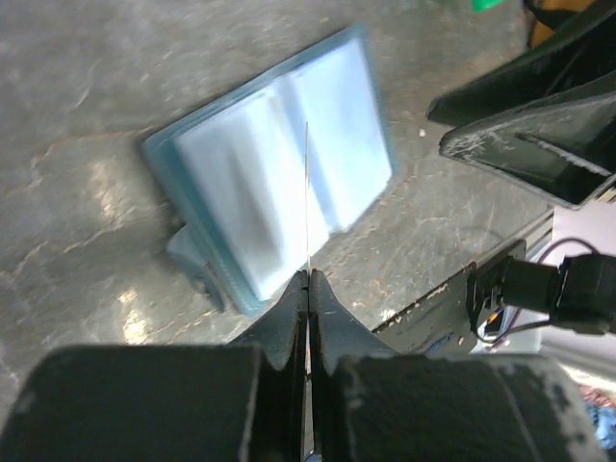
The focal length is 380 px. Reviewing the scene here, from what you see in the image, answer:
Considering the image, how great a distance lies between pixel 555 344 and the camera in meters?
0.759

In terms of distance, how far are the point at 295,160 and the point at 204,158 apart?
0.173ft

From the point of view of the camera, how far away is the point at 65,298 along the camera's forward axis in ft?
0.464

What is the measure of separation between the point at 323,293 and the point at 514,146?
138 mm

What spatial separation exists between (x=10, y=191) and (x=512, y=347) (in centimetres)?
68.6

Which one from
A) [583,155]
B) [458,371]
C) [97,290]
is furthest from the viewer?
[583,155]

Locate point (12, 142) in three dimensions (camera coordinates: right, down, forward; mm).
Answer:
(-100, -30, 124)

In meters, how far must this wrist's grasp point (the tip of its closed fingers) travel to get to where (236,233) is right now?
0.052

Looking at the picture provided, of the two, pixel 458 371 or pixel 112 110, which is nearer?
pixel 458 371

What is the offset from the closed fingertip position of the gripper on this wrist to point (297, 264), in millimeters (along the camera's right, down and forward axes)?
(-7, -1, 67)

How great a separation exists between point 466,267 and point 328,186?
0.899 feet

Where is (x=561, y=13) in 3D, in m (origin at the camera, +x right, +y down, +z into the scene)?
(0.289, -0.255, 0.435)

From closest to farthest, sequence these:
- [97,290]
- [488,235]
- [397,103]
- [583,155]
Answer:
[97,290]
[583,155]
[397,103]
[488,235]

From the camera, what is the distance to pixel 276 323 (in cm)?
9.2

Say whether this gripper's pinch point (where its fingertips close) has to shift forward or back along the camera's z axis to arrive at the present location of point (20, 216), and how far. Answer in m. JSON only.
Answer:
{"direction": "back", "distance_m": 0.021}

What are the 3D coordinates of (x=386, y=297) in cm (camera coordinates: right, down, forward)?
(6.0, 5.4, 31.1)

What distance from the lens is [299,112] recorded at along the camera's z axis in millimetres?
197

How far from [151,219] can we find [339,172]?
0.361 ft

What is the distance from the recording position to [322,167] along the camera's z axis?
0.215m

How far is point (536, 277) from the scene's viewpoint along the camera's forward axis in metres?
0.454

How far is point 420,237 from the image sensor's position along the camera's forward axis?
33.7cm

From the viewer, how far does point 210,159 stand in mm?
166

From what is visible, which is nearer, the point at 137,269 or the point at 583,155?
the point at 137,269

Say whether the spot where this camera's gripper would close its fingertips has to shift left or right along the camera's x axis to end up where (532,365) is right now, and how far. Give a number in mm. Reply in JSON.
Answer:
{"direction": "right", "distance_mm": 21}

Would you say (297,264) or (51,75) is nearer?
(51,75)

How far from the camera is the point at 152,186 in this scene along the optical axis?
0.159 meters

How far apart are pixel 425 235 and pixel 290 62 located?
208mm
